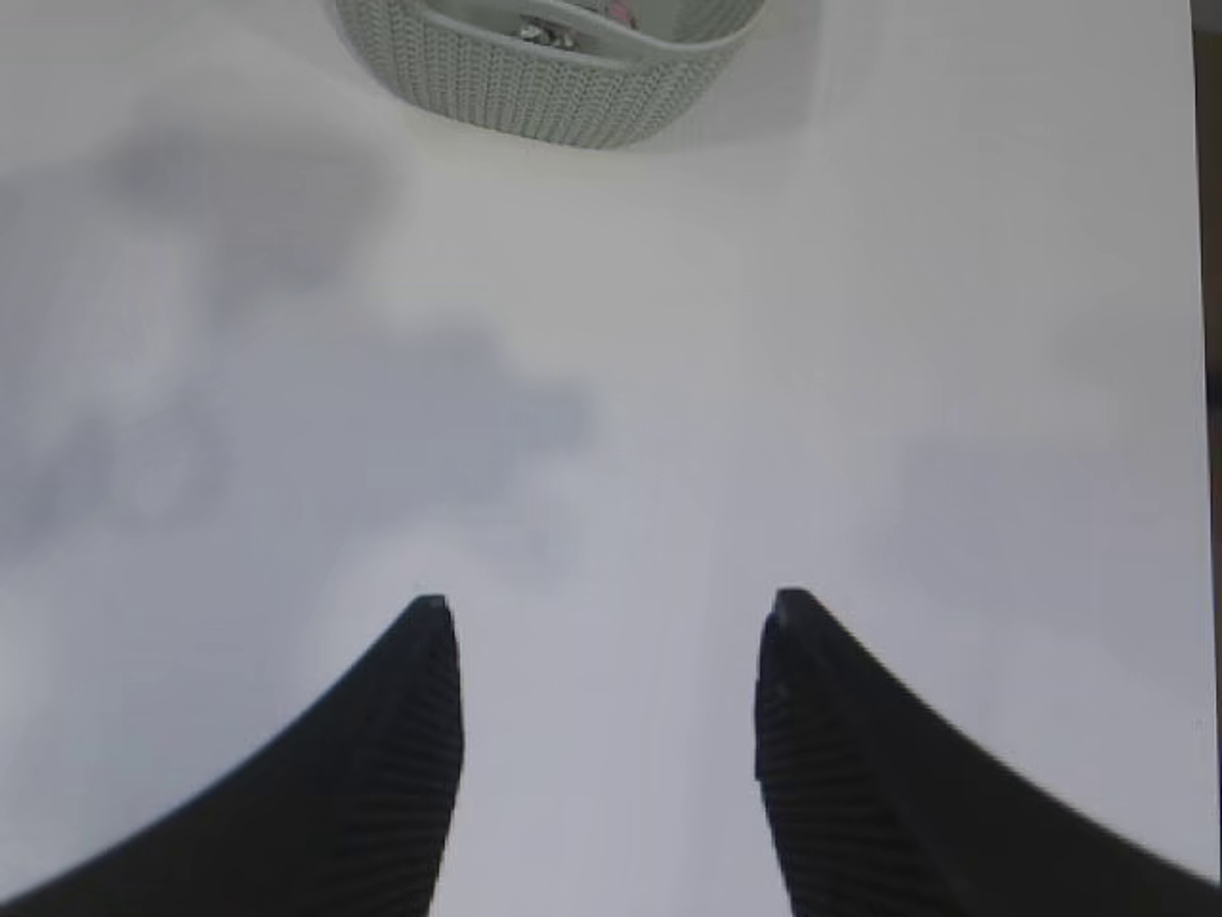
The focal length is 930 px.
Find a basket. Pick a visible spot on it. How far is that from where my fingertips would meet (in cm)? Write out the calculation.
Where the fingertips would meet: pixel (605, 619), depth ≈ 12.1 cm
Basket: pixel (556, 77), depth ≈ 30.8 cm
Ahead = object depth - fingertip depth = 30.8 - 12.1 = 18.7 cm
Right of the fingertips ≈ -1.8 cm
Down from the fingertips ≈ -13.8 cm
Distance = sqrt(ahead^2 + right^2 + down^2) = sqrt(18.7^2 + (-1.8)^2 + (-13.8)^2) = 23.3 cm
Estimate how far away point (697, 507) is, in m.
0.350
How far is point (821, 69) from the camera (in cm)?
40.7
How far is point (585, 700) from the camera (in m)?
0.326
